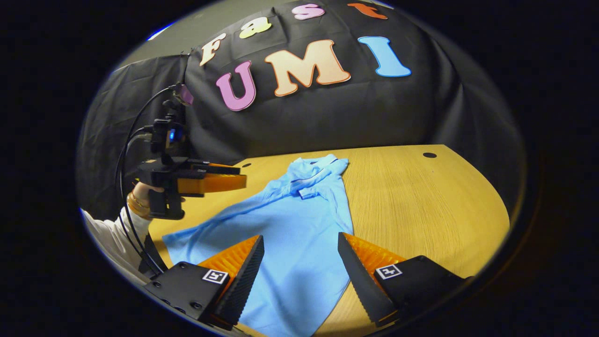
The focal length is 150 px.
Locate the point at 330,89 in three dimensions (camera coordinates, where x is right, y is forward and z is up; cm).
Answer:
(13.0, 54.0, 40.5)

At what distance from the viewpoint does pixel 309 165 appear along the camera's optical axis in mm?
506

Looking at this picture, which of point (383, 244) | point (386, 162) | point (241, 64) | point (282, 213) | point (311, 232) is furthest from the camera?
point (241, 64)

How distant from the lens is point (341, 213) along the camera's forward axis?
0.266 m

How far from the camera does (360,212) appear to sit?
26.1 centimetres

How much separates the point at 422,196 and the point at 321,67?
0.657 m

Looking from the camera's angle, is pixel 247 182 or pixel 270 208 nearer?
pixel 270 208

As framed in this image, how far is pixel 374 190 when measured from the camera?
31.2 centimetres

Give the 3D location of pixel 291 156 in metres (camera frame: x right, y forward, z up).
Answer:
(-0.038, 0.715, 0.087)

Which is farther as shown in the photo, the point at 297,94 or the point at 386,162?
the point at 297,94

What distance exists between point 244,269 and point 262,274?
0.141 meters

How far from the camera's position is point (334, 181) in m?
0.373

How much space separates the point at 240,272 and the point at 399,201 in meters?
0.304

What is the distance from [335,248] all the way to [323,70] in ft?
2.314

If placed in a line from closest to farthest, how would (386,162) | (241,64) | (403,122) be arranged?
1. (386,162)
2. (403,122)
3. (241,64)

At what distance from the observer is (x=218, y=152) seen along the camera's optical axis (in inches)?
35.31

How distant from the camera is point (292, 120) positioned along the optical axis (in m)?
0.674

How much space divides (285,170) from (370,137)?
404 millimetres

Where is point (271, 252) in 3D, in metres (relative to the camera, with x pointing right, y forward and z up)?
(-0.048, 0.219, -0.154)

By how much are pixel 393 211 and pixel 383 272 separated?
21.8cm

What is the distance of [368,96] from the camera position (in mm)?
497

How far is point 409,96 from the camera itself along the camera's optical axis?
42.0 cm
